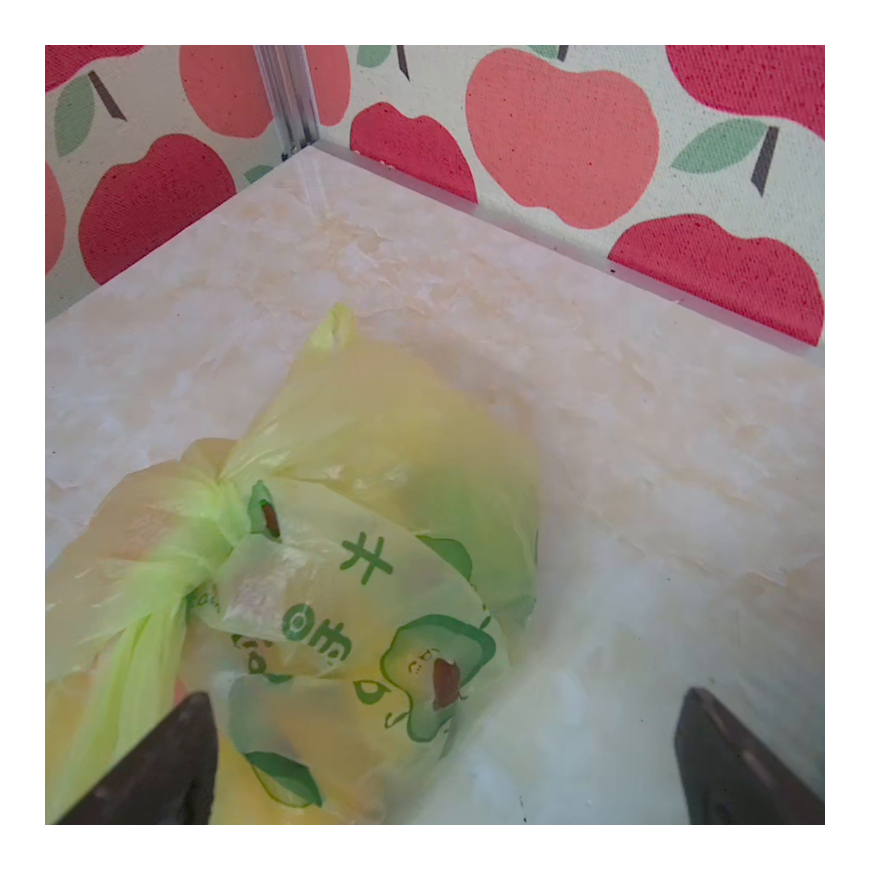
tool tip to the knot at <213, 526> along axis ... 10.8 cm
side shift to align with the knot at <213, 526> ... Left: 8.7 cm
